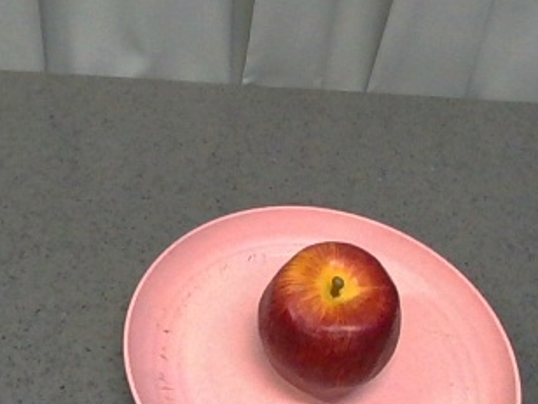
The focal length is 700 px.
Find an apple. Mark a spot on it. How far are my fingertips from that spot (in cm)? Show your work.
Where the fingertips would meet: at (277, 260), depth ~ 10.2 cm
Apple: at (331, 306), depth ~ 37.0 cm
Forward = object depth - fingertip depth = 37.0 - 10.2 = 26.8 cm
Right of the fingertips ~ 5.6 cm
Down from the fingertips ~ 7.4 cm
Total distance = sqrt(forward**2 + right**2 + down**2) = sqrt(26.8**2 + 5.6**2 + 7.4**2) = 28.4 cm
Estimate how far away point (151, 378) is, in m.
0.396
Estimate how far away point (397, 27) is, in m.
0.659
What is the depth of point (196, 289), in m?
0.459
